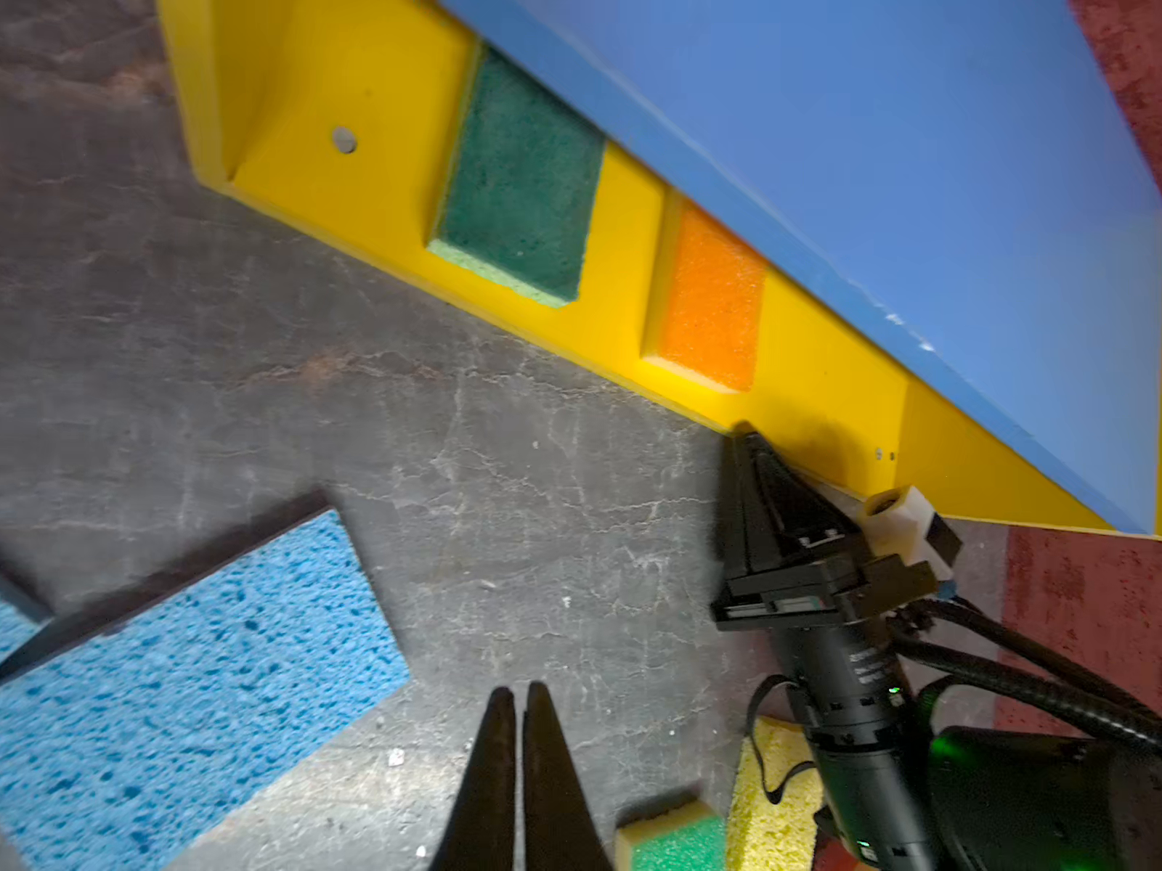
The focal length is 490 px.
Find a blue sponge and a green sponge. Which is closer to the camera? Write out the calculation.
Blue sponge: at (111, 754), depth ≈ 15.8 cm
Green sponge: at (527, 165), depth ≈ 21.9 cm
Comparison: 15.8 < 21.9
Closer to the camera: blue sponge
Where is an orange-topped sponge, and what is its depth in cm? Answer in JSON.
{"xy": [707, 279], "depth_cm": 27.2}
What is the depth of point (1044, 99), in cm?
21.6
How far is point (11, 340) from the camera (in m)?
0.160
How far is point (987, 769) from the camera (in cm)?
19.4
